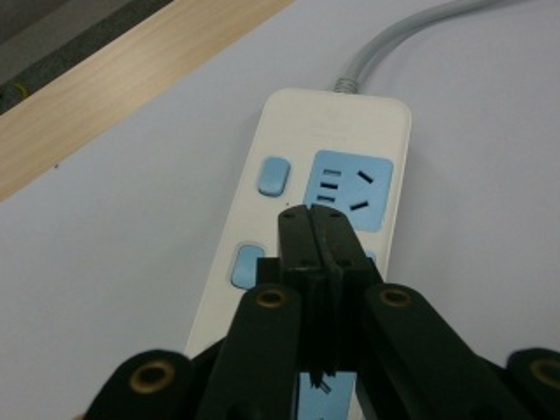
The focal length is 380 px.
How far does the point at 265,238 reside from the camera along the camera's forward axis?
0.533 ft

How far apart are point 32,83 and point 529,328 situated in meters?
1.552

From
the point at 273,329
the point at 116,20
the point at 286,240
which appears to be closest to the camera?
the point at 273,329

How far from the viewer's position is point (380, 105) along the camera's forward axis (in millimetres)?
179

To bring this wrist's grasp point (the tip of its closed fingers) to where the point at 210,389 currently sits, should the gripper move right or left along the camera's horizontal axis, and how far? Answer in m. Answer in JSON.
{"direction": "left", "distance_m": 0.018}

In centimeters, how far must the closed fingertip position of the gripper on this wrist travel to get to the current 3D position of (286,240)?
1.9

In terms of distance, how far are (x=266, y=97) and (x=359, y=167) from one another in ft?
0.300

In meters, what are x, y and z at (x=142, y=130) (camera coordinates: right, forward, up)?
(-0.086, 0.238, 0.050)

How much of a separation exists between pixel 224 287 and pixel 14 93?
58.12 inches

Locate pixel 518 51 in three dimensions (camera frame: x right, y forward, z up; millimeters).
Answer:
(141, 223, 93)

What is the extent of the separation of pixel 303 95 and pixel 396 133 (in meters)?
0.050

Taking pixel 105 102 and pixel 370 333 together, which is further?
pixel 105 102

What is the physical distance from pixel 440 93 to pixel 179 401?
216 mm

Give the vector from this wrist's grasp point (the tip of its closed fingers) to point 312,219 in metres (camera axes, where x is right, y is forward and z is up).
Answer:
(0.001, 0.009, 0.004)

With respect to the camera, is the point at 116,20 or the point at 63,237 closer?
the point at 63,237

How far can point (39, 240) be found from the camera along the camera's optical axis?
0.218m

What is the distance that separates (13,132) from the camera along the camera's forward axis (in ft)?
0.939

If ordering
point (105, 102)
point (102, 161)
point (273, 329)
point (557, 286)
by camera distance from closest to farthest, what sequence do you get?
1. point (273, 329)
2. point (557, 286)
3. point (102, 161)
4. point (105, 102)

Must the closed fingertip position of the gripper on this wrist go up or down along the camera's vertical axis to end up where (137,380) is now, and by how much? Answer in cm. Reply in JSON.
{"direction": "down", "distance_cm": 1.8}

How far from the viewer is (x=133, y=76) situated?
0.290 m

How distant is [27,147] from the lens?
0.912ft

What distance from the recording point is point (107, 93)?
0.287 meters

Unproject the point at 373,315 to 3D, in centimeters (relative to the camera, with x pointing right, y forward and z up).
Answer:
(1.7, 6.8, -1.9)

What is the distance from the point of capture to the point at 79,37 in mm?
1345

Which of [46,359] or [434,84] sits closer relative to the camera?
[46,359]

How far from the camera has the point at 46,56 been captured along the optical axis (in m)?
1.331

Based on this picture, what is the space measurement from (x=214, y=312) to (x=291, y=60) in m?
0.164
